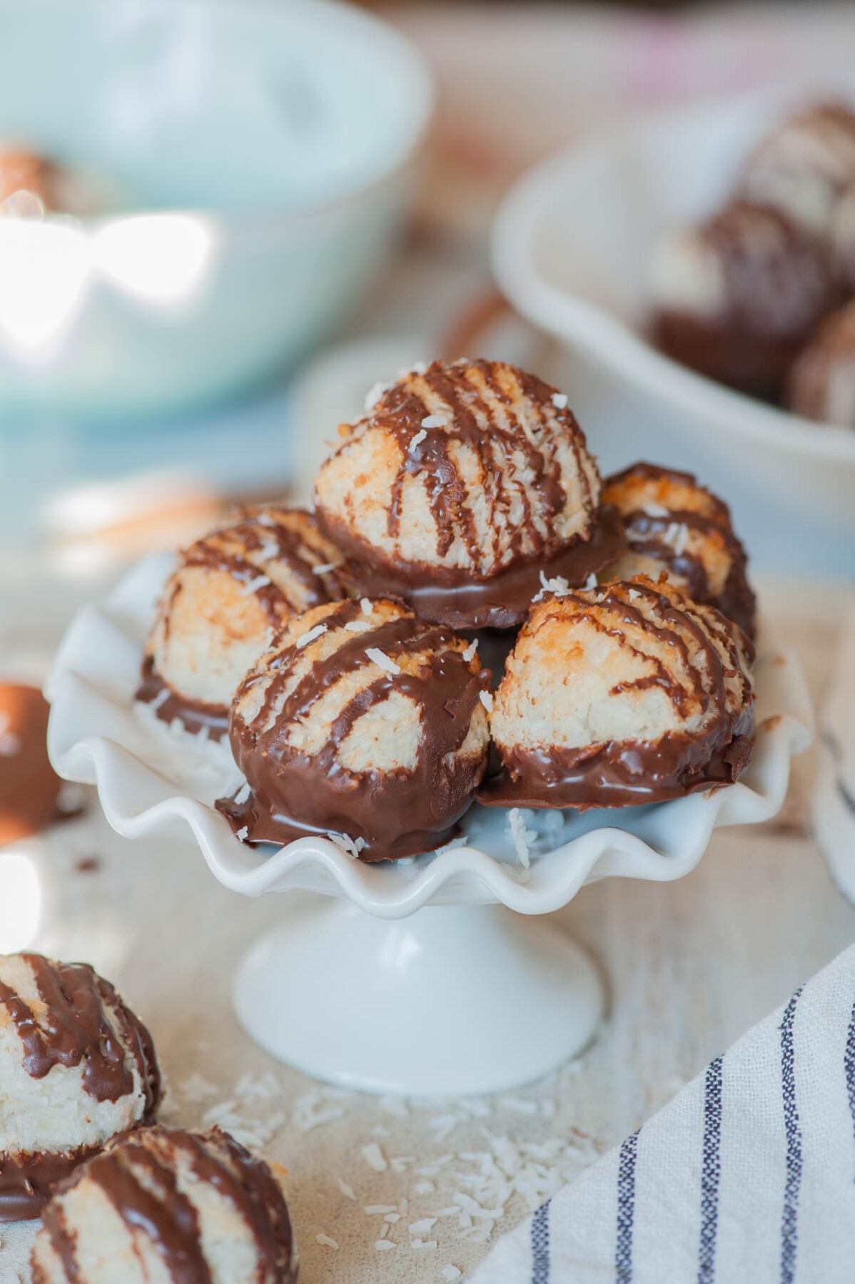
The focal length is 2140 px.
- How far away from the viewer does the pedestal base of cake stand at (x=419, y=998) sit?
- 38.7 centimeters
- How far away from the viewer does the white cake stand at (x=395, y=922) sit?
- 39.0 centimeters
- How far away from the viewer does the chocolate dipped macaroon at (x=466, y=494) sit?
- 34.6 centimeters
